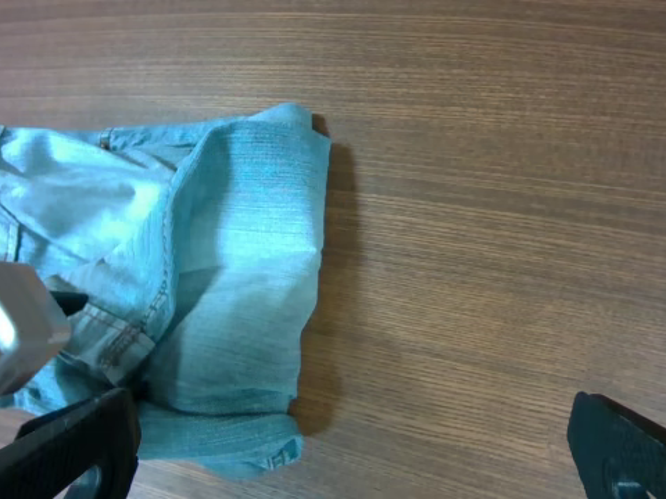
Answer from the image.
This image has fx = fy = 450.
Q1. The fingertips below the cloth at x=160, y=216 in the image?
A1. yes

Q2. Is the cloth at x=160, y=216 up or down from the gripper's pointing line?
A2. down

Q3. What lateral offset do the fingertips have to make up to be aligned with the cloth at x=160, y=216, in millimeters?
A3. left: 136 mm

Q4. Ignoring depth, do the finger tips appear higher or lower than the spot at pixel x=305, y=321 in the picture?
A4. lower

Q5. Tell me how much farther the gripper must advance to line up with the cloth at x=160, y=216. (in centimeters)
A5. 20.7 cm

